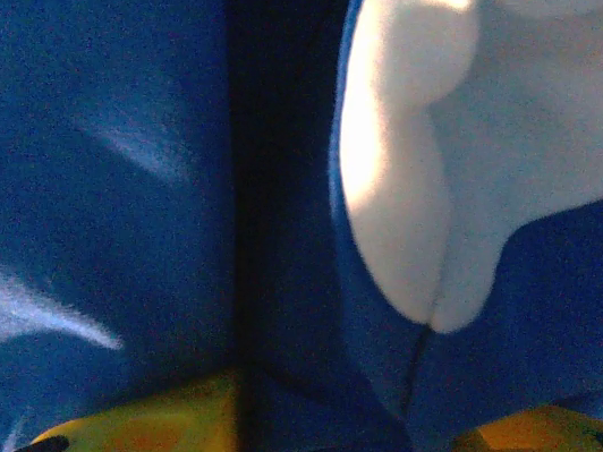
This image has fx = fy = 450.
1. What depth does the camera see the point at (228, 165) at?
3 in.
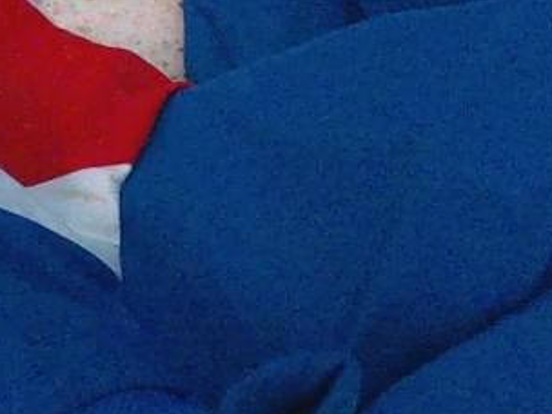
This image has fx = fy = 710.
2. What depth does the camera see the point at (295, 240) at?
7 in.
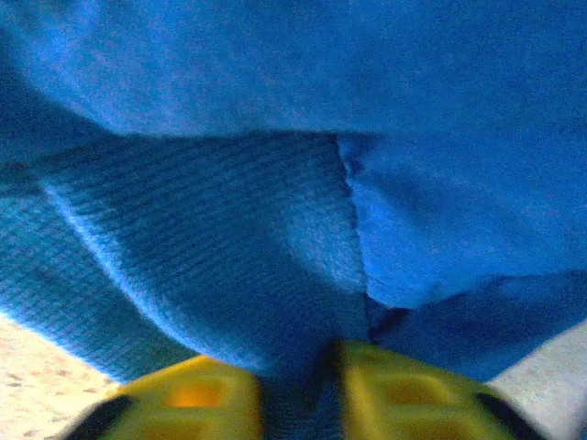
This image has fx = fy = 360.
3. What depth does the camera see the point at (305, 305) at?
3 in.
